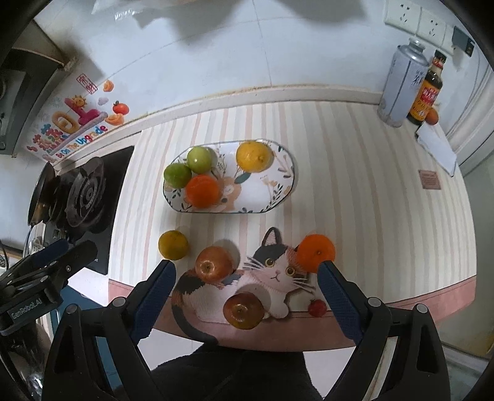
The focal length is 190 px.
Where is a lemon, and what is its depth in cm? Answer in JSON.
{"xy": [172, 242], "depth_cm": 32.7}
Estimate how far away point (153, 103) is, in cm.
44.2
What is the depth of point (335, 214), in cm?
32.5
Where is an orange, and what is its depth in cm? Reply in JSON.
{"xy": [316, 248], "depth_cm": 27.3}
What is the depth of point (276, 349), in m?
0.273
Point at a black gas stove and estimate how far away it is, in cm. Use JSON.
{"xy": [98, 184], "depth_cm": 47.5}
